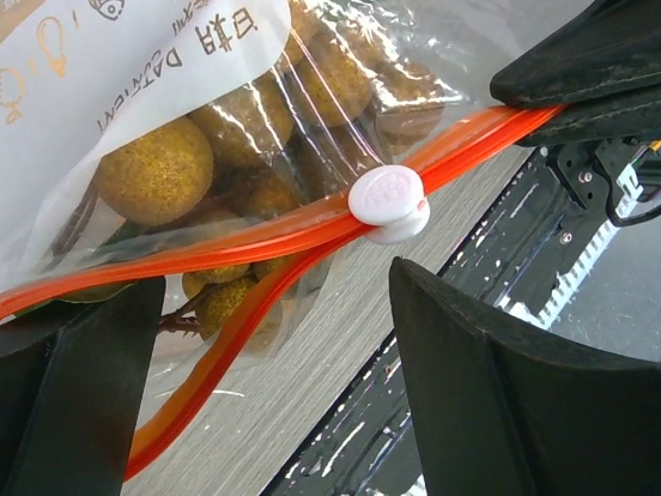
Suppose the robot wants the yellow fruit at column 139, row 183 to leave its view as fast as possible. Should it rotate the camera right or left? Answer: right
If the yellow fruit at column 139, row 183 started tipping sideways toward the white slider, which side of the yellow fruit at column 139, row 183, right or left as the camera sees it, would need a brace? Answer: right
